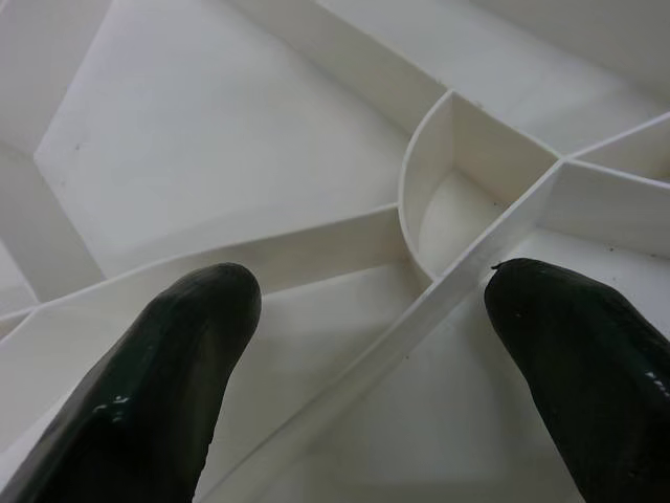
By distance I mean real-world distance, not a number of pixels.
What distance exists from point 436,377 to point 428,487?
0.079 ft

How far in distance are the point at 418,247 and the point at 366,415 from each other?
0.151 ft

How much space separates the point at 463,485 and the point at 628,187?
2.90 inches

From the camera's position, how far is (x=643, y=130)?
9.5cm

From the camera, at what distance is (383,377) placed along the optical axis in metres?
0.107

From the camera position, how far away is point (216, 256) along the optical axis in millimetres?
110

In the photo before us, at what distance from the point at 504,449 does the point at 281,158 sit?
111 millimetres

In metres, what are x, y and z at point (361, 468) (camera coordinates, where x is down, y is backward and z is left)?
(0.052, -0.100, -0.006)

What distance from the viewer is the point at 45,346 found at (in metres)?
0.107

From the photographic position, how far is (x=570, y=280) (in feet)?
0.255

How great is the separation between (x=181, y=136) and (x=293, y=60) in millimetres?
54

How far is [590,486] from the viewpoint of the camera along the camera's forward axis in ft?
0.218

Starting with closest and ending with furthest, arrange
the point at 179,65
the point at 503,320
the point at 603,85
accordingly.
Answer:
the point at 503,320, the point at 603,85, the point at 179,65

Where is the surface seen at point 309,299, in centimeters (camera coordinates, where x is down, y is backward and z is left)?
(1.4, -11.9, 0.8)

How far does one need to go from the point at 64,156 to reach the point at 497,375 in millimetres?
196

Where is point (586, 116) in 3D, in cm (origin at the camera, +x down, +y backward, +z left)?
(-4.0, -12.8, -7.5)

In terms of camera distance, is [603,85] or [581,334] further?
[603,85]

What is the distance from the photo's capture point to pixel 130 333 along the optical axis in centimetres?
6.5

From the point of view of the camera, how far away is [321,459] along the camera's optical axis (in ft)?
0.335

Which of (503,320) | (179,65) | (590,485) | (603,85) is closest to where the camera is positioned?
(590,485)

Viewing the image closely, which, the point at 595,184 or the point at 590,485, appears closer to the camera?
the point at 590,485

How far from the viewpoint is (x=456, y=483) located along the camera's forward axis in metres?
0.093

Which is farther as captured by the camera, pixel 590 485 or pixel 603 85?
pixel 603 85
